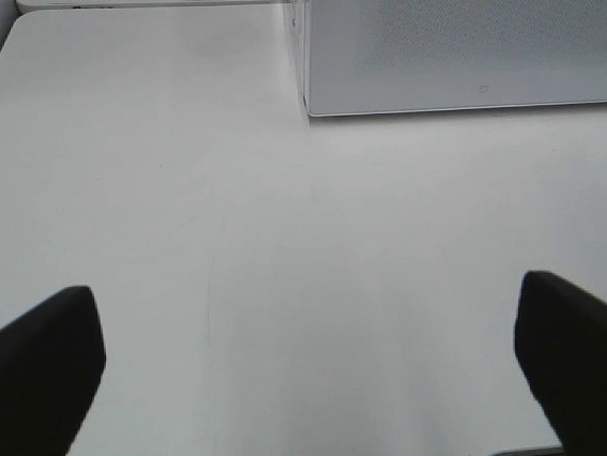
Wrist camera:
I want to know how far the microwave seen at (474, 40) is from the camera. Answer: 48.5 centimetres
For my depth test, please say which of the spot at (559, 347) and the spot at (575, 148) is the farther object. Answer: the spot at (575, 148)
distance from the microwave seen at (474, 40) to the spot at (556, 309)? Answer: 43.8 centimetres
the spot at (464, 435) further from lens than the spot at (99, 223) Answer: no
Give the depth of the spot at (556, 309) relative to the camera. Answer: 10.6 centimetres
